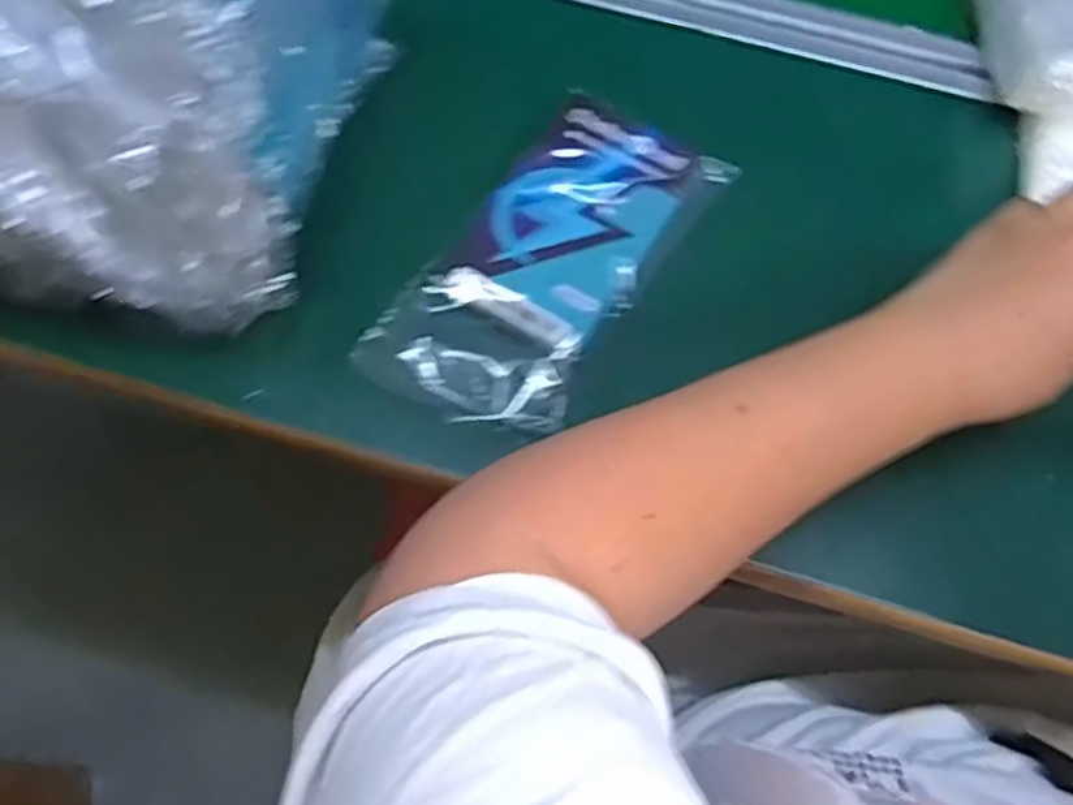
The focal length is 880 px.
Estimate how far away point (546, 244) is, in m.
0.408
